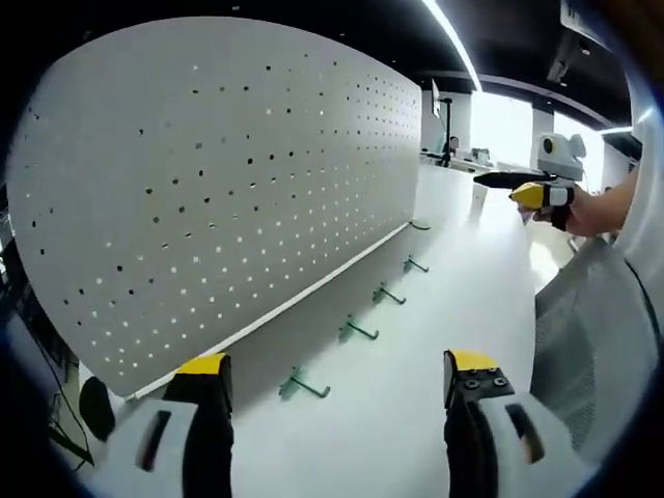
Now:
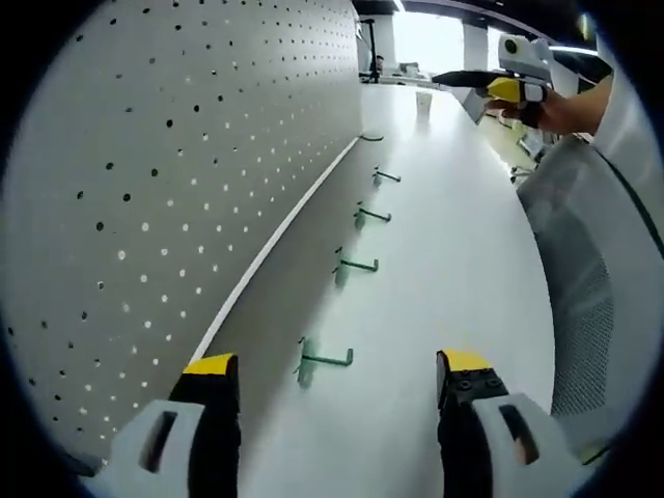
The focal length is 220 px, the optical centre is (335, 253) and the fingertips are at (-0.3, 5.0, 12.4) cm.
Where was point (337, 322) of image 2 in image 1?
[329, 365]
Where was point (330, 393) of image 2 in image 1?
[300, 411]
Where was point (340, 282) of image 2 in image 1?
[343, 339]
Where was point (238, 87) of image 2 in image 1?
[307, 149]
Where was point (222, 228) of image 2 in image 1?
[252, 279]
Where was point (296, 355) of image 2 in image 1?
[286, 375]
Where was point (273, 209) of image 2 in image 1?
[301, 275]
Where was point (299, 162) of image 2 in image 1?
[344, 237]
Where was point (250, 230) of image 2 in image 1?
[275, 288]
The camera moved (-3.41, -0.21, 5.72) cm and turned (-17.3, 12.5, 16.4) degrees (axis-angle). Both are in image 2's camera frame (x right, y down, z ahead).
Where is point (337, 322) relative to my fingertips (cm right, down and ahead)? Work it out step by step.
Match in image 1: (329, 365)
Lens distortion: too large to triangulate
Depth ≈ 18.9 cm
Right of the camera ≈ 0.2 cm
Down from the camera ≈ 6.1 cm
From the fingertips = (right, down, depth) - fingertips = (0.2, 6.1, 18.9) - (-0.3, 5.0, 12.4) = (0.5, 1.1, 6.5) cm
Would closing now pinch that exact spot? no
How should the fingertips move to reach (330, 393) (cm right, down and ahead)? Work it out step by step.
Match in image 1: (300, 411)
Lens distortion: too large to triangulate
Depth ≈ 14.8 cm
Right of the camera ≈ -0.4 cm
Down from the camera ≈ 11.1 cm
From the fingertips = (right, down, depth) - fingertips = (-0.4, 11.1, 14.8) - (-0.3, 5.0, 12.4) = (-0.1, 6.1, 2.4) cm
Would closing now pinch that exact spot? no
